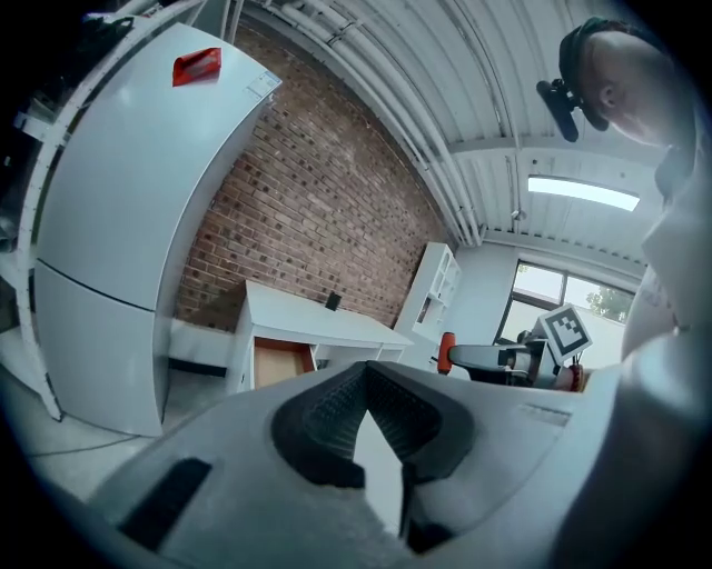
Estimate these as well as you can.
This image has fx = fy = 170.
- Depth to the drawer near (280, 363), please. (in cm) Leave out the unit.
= 71.4
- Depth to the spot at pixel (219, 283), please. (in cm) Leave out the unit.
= 86.4
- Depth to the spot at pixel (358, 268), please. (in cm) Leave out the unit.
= 155.7
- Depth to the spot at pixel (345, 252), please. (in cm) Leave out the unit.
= 142.2
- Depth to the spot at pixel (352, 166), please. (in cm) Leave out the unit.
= 123.7
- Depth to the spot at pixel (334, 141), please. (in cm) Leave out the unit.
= 108.0
